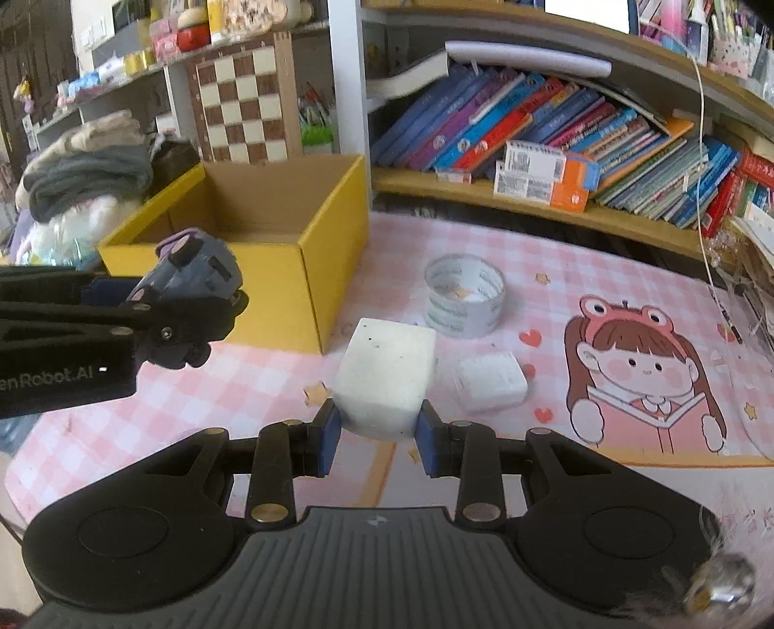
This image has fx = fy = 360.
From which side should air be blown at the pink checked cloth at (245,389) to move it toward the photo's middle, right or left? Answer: left
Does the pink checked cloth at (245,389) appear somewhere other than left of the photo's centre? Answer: no
